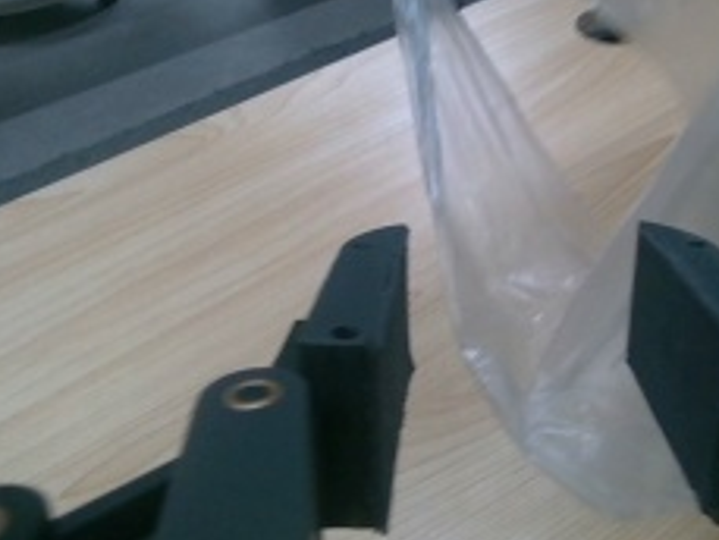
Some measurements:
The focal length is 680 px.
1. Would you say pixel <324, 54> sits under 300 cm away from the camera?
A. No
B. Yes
B. Yes
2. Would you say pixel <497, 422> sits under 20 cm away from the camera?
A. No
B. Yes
A. No
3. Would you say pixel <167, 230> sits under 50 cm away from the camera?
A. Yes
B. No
A. Yes
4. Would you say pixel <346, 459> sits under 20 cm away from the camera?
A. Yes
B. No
A. Yes
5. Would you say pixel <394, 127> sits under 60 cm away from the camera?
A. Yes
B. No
A. Yes
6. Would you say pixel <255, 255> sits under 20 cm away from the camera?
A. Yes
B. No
B. No
